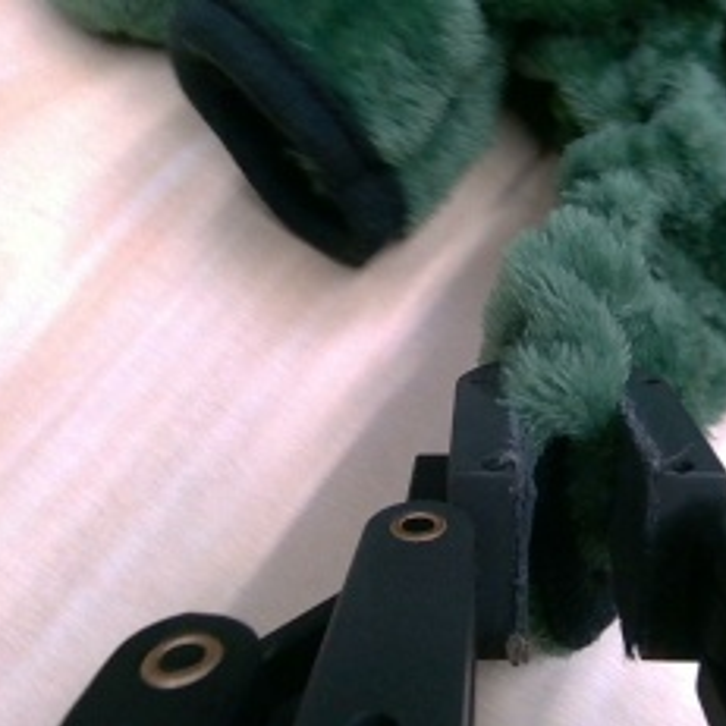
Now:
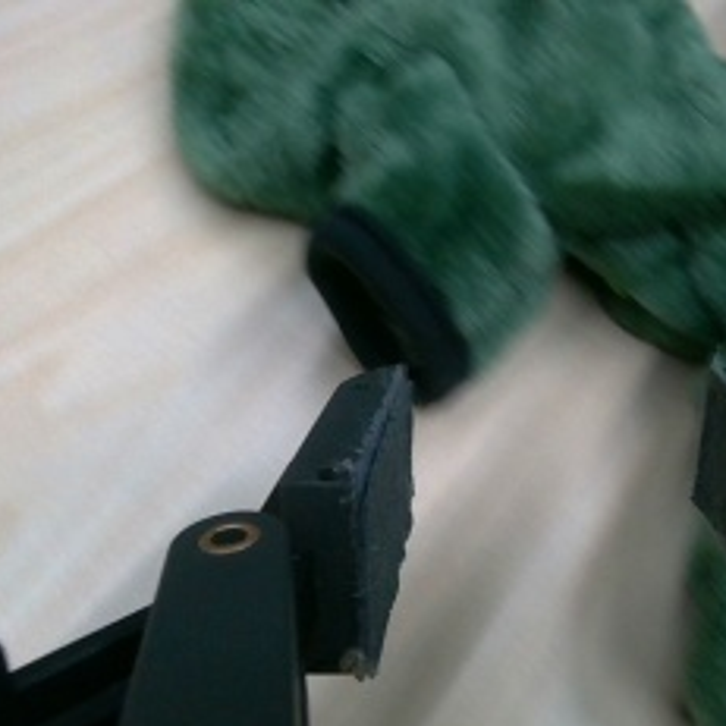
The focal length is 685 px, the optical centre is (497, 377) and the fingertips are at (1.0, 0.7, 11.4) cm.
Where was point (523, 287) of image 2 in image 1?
[454, 93]
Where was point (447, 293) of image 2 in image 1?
[356, 99]
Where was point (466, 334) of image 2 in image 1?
[390, 158]
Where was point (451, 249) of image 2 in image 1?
[353, 39]
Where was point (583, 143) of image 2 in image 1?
out of view
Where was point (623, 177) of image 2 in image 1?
out of view
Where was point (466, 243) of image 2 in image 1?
[373, 30]
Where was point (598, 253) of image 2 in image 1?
[537, 55]
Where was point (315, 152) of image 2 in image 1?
out of view
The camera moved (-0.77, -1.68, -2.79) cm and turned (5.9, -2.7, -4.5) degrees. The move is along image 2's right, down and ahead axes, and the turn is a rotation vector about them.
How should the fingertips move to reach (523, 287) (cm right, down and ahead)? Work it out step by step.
Match in image 1: (454, 93)
Lens distortion: small
Without the rotation = (454, 93) rotated by (-5.9, 2.7, 4.5) degrees = (506, 172)
Parallax in y = 172 - 287 = -115 px
Pixels from centre = 172 - 377 = -205 px
Depth = (focal length · move down - pixels from centre · move ahead) / parallax = (685 · (-1.68) - (-205) · (-2.79)) / (-115) = (-1150.8 - 571.95) / (-115) = -1722.75 / (-115) = 15.0 cm
Right of the camera = (x - centre x) · depth / focal length = (523 - 497) · 15.0 / 685 = 0.6 cm
Down from the camera = (y - centre y) · depth / focal length = (287 - 377) · 15.0 / 685 = -2.0 cm
Offset = (right, down, depth) - fingertips = (0.6, -2.0, 15.0) - (1.0, 0.7, 11.4) = (-0.4, -2.7, 3.6) cm
Is that point where the fingertips would close? no
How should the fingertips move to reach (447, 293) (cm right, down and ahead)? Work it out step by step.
Match in image 1: (356, 99)
Lens distortion: small
Without the rotation = (356, 99) rotated by (-5.9, 2.7, 4.5) degrees = (412, 171)
Parallax in y = 171 - 293 = -122 px
Pixels from centre = 171 - 377 = -206 px
Depth = (focal length · move down - pixels from centre · move ahead) / parallax = (685 · (-1.68) - (-206) · (-2.79)) / (-122) = (-1150.8 - 574.74) / (-122) = -1725.54 / (-122) = 14.1 cm
Right of the camera = (x - centre x) · depth / focal length = (447 - 497) · 14.1 / 685 = -1.0 cm
Down from the camera = (y - centre y) · depth / focal length = (293 - 377) · 14.1 / 685 = -1.7 cm
Offset = (right, down, depth) - fingertips = (-1.0, -1.7, 14.1) - (1.0, 0.7, 11.4) = (-2.0, -2.4, 2.7) cm
Is that point where the fingertips would close? no
